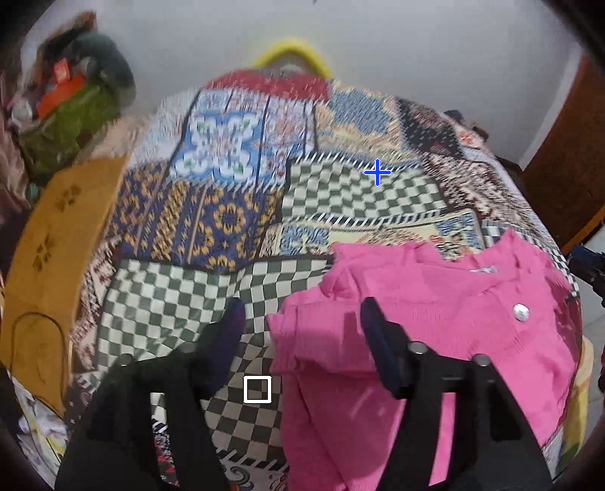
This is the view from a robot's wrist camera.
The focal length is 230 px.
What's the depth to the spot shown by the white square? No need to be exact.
16 cm
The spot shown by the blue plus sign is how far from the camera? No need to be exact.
31 cm
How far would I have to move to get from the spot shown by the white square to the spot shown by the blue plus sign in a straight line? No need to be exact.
30 cm
